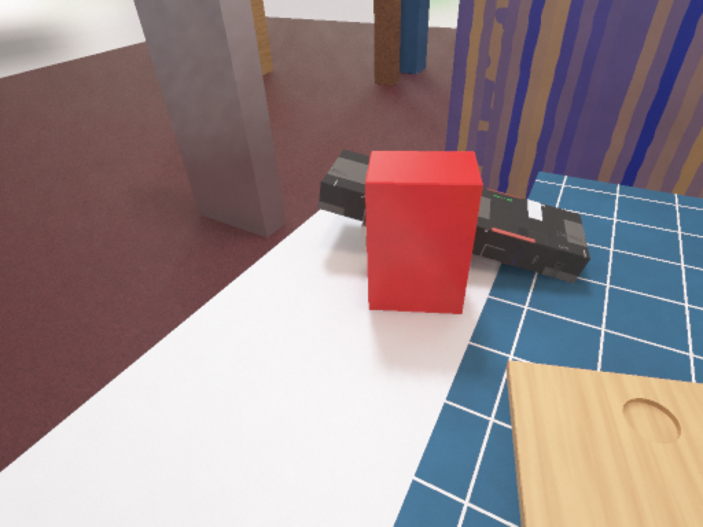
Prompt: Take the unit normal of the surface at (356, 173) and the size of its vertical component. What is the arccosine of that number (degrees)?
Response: 12°

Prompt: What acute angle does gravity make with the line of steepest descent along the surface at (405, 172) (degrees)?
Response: 90°

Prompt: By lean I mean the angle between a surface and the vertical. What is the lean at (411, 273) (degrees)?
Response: 0°

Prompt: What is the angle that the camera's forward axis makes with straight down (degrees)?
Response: 52°

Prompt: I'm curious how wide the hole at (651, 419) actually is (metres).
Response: 0.025 m

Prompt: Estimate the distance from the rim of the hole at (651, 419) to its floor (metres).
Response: 0.004 m

